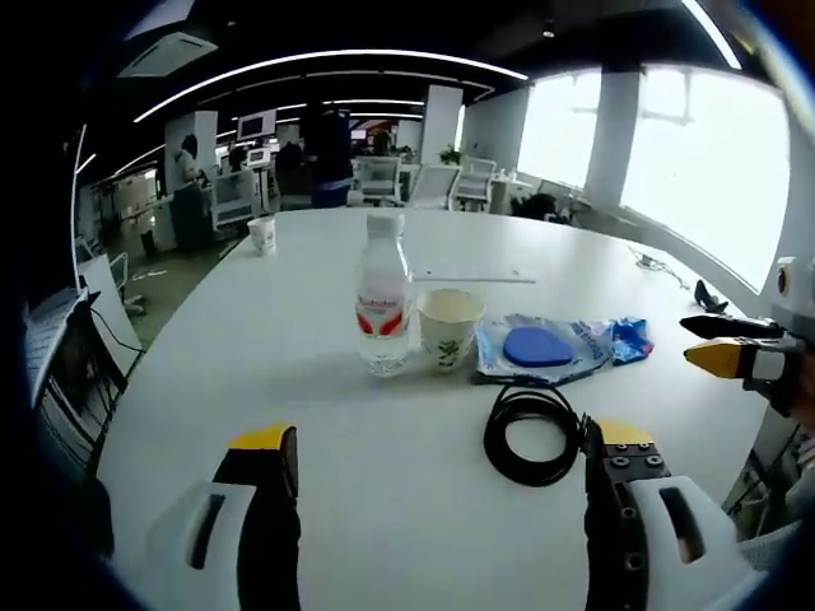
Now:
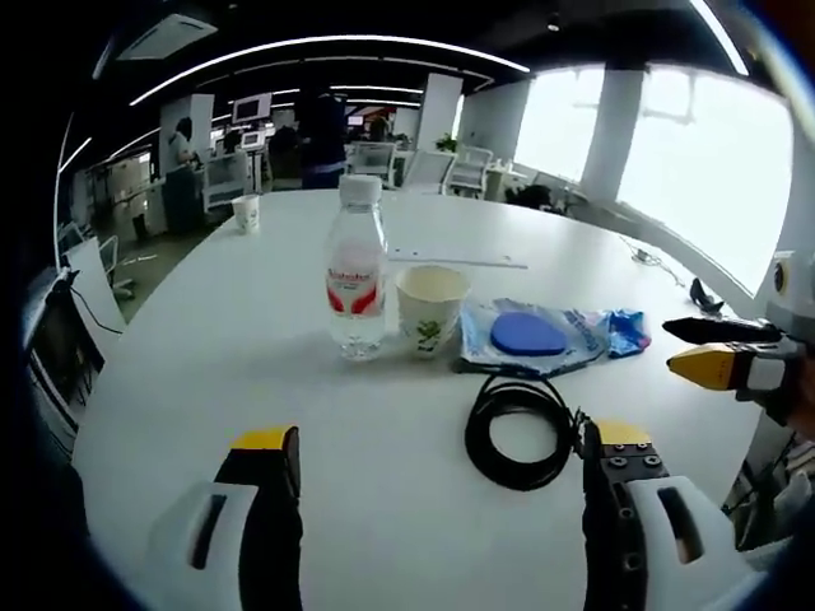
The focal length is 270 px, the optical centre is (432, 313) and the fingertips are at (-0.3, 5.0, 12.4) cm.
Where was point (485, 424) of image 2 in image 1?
[501, 430]
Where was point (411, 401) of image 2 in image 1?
[435, 412]
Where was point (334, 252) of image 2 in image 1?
[362, 280]
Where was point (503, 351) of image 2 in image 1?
[515, 364]
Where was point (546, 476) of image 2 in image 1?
[556, 474]
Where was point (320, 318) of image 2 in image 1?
[343, 339]
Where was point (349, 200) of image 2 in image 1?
[374, 234]
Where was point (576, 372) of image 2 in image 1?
[582, 380]
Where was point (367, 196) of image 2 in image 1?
[391, 231]
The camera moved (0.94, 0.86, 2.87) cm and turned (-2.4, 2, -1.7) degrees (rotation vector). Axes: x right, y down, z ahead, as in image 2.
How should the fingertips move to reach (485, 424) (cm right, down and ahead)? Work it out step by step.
In image 1: (501, 430)
Lens distortion: small
Corrected for the turn = (501, 430) rotated by (2.4, -2, 1.7) degrees = (487, 418)
Shift in y = 418 - 424 = -6 px, too small to triangulate
Depth by eye ≈ 22.1 cm
Right of the camera ≈ 4.7 cm
Down from the camera ≈ 9.8 cm
Offset = (right, down, depth) - fingertips = (4.7, 9.8, 22.1) - (-0.3, 5.0, 12.4) = (5.0, 4.8, 9.7) cm
Between the fingers? no
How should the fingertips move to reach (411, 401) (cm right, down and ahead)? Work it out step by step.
In image 1: (435, 412)
Lens distortion: small
Corrected for the turn = (435, 412) rotated by (2.4, -2, 1.7) degrees = (423, 399)
Shift in x = 423 - 411 = 12 px
Pixels from centre = 423 - 432 = -9 px
Depth = (focal length · move right - pixels from centre · move ahead) / shift = (270 · 0.94 - (-9) · 2.87) / 12 = (253.8 - (-25.83)) / 12 = 279.63 / 12 = 23.3 cm
Right of the camera ≈ -1.9 cm
Down from the camera ≈ 7.9 cm
Offset = (right, down, depth) - fingertips = (-1.9, 7.9, 23.3) - (-0.3, 5.0, 12.4) = (-1.6, 2.9, 10.9) cm
Between the fingers? no
